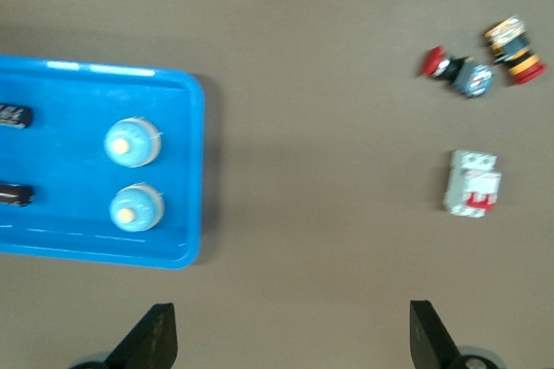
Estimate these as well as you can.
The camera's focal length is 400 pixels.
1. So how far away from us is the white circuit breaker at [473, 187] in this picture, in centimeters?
Its depth is about 46.0 cm.
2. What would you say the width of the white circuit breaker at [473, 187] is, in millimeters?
My estimate is 59 mm.
